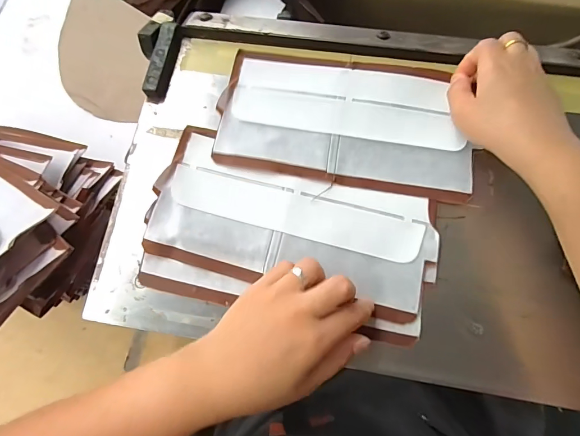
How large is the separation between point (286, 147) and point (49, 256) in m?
0.214

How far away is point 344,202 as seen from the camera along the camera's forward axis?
0.323 m

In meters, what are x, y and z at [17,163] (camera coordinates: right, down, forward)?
(-0.247, -0.049, 0.314)

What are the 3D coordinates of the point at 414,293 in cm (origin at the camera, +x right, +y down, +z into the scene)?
(9.7, 5.8, 30.9)

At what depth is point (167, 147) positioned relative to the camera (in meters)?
0.331

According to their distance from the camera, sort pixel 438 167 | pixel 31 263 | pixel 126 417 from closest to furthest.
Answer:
pixel 126 417 < pixel 31 263 < pixel 438 167

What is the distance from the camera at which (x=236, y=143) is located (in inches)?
13.14

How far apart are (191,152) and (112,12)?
0.342 meters

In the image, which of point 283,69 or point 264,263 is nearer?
point 264,263

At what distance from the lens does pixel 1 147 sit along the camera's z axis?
13.18 inches

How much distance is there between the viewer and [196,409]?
0.779 feet

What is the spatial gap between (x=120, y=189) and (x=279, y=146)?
0.493ft

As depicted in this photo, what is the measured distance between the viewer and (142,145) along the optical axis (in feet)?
1.093

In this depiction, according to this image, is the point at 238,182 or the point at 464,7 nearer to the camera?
the point at 238,182

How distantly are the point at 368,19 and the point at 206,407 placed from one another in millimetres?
588

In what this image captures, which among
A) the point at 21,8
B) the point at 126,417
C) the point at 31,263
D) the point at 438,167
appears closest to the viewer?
the point at 126,417

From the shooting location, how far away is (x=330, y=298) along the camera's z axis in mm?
256

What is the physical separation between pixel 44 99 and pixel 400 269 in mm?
501

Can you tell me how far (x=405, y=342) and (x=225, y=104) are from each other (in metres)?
0.254

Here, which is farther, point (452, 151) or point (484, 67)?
point (452, 151)

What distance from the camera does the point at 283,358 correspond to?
0.241 metres

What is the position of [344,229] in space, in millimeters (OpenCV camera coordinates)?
(44, 9, 319)

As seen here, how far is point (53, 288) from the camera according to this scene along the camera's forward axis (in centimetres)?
32.4
